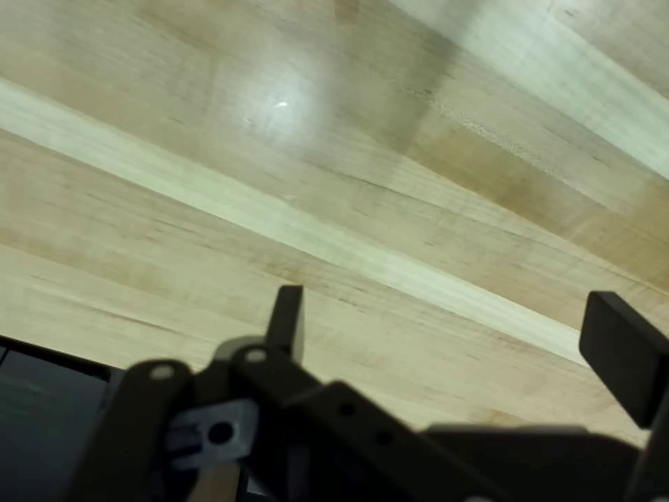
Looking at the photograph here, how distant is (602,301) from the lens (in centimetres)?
14.7

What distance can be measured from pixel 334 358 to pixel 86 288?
16.3 centimetres

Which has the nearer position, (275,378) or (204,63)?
(275,378)

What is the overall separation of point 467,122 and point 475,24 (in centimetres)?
4.2

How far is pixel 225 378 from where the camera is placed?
111 mm

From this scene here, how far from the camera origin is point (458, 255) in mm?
277

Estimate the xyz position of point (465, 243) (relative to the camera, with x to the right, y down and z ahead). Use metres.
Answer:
(0.070, -0.004, 0.270)

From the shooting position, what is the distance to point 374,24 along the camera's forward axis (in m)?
0.19

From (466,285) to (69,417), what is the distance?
8.392 feet

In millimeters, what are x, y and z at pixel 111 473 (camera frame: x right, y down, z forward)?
(-34, 34, 80)

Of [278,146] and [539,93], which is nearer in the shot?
[539,93]

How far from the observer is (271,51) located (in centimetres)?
20.0

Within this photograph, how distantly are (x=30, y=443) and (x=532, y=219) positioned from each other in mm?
2625

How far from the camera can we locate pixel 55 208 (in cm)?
26.6

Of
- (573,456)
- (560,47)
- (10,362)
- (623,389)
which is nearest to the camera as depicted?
(573,456)

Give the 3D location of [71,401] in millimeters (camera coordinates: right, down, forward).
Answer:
(-1203, 692, 2389)

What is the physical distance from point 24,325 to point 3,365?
2330 millimetres

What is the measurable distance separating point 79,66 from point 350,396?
0.19 m

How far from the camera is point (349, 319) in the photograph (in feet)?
1.06

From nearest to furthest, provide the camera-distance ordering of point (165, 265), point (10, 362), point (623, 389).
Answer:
point (623, 389) < point (165, 265) < point (10, 362)

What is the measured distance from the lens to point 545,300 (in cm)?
30.1

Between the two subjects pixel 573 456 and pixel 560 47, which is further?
pixel 560 47

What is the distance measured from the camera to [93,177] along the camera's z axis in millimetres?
250
